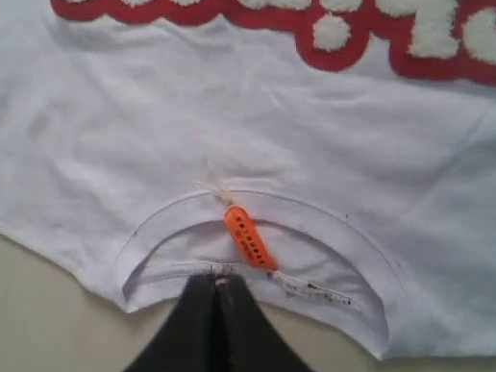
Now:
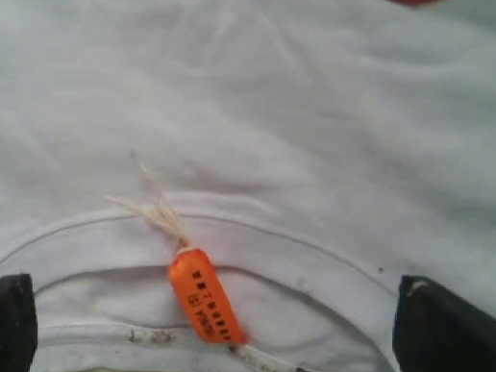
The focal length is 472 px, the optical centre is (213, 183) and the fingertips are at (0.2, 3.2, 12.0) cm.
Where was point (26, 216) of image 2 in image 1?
[154, 199]
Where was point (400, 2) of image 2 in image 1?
[328, 70]
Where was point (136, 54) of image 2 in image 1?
[203, 109]
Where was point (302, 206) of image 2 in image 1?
[296, 180]
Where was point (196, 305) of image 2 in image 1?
[239, 237]
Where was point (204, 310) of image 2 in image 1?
[245, 241]
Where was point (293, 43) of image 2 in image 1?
[279, 96]
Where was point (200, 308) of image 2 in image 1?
[242, 239]
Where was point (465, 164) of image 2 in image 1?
[380, 150]
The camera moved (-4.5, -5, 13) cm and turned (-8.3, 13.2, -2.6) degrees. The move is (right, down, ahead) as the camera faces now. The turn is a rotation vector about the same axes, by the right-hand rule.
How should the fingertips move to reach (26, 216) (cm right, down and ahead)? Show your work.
Same point in image 1: (154, 199)
Lens distortion: small
Corrected for the turn = (154, 199) rotated by (8.3, -13.2, 2.6) degrees = (38, 124)
Parallax in y = 124 - 216 = -92 px
Pixels from centre = 124 - 183 = -59 px
Depth = (focal length * move down - pixels from centre * move ahead) / parallax = (472 * (-5) - (-59) * 13) / (-92) = (-2360 - (-767)) / (-92) = -1593 / (-92) = 17.3 cm
Right of the camera = (x - centre x) * depth / focal length = (26 - 213) * 17.3 / 472 = -6.9 cm
Down from the camera = (y - centre y) * depth / focal length = (216 - 183) * 17.3 / 472 = 1.2 cm
From the fingertips = (right, down, depth) - fingertips = (-6.9, 1.2, 17.3) - (0.2, 3.2, 12.0) = (-7.1, -2.0, 5.3) cm
Is that point where the fingertips would close? no
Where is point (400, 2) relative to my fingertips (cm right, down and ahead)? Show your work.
Same point in image 1: (328, 70)
Lens distortion: small
Corrected for the turn = (328, 70) rotated by (8.3, -13.2, 2.6) degrees = (226, 2)
Parallax in x = 226 - 400 = -174 px
Pixels from centre = 226 - 213 = 13 px
Depth = (focal length * move right - pixels from centre * move ahead) / parallax = (472 * (-4.5) - 13 * 13) / (-174) = (-2124 - 169) / (-174) = -2293 / (-174) = 13.2 cm
Right of the camera = (x - centre x) * depth / focal length = (400 - 213) * 13.2 / 472 = 5.2 cm
Down from the camera = (y - centre y) * depth / focal length = (2 - 183) * 13.2 / 472 = -5.1 cm
From the fingertips = (right, down, depth) - fingertips = (5.2, -5.1, 13.2) - (0.2, 3.2, 12.0) = (5.0, -8.3, 1.2) cm
Is that point where the fingertips would close? no
